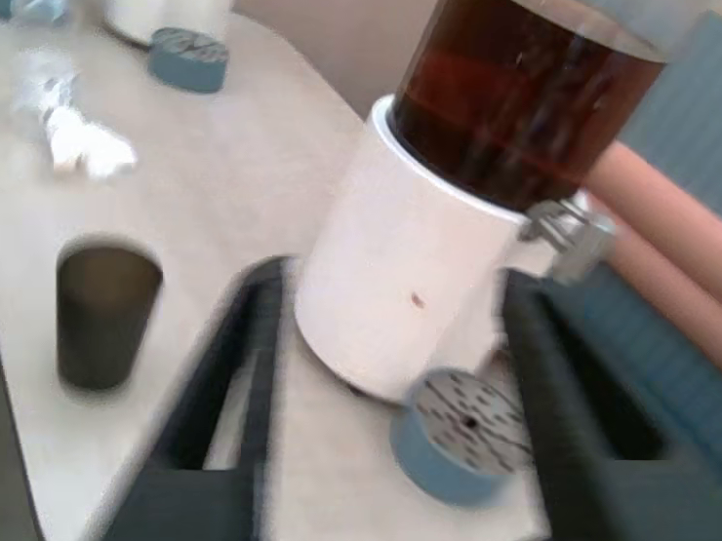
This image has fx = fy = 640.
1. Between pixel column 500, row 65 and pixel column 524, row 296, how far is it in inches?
~15.5 inches
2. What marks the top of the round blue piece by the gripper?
Dark holes and slots
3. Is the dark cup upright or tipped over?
Upright on the table
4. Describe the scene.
A tilted view shows a pale tabletop with a white cylindrical dispenser base holding a clear container of dark reddish-brown liquid. A dark tapered cup stands on the table, and round blue-grey pieces with patterned tops sit near the dispenser and in the background. Black gripper fingers reach in from the bottom, and pinkish tubular shapes and a ribbed blue surface are at the right.
